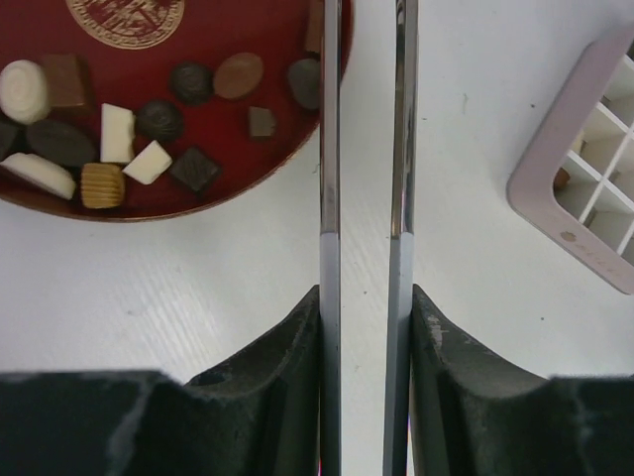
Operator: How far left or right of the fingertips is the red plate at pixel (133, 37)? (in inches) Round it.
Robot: 6 in left
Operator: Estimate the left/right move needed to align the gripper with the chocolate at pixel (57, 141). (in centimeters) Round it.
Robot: 19 cm left
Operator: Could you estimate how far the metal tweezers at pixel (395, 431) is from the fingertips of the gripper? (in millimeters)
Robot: 50 mm
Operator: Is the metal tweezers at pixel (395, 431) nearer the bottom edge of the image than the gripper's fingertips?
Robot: yes
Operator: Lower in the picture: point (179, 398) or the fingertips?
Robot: point (179, 398)
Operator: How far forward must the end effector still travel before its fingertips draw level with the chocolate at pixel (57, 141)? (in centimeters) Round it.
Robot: 13 cm
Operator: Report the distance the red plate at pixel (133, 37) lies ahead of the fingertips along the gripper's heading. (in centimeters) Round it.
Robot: 21 cm
